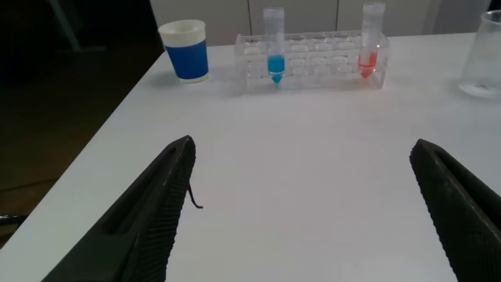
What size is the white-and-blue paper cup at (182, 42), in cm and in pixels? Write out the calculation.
Real size ≈ 10.5 cm
Endpoints: (181, 20), (185, 81)
Size in pixels = √((185 - 181)² + (81 - 20)²) = 61 px
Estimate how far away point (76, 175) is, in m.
0.34
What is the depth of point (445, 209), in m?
0.09
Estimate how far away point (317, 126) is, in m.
0.39
